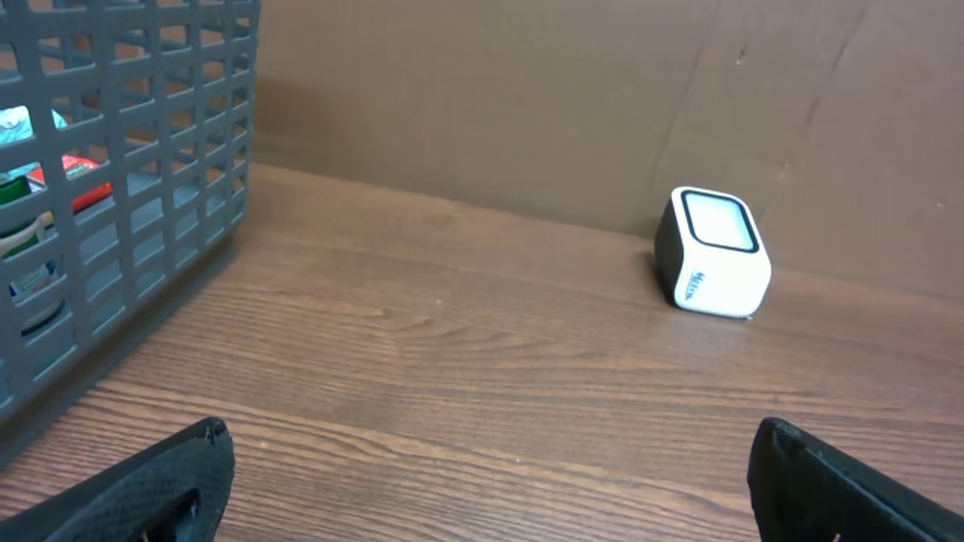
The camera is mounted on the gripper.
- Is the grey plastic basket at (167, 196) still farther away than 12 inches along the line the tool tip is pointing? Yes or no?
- no
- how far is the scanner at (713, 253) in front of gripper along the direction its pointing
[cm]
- I'd say 36 centimeters.
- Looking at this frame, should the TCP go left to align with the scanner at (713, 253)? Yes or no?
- no
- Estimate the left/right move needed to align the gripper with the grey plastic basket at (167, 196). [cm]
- Just about 19 centimeters left.
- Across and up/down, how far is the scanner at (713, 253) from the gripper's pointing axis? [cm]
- The gripper should go 22 centimeters right and 12 centimeters down.
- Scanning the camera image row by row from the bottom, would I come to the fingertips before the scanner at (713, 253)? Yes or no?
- Yes.
